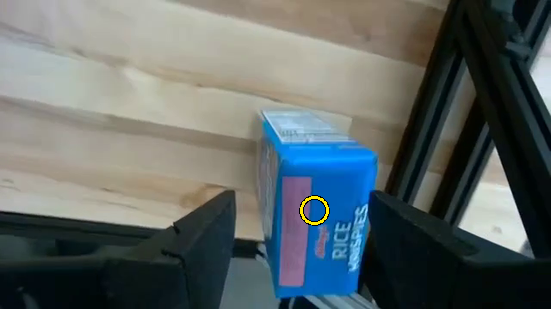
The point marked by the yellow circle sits five inches from the camera.
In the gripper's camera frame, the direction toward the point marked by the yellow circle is down.
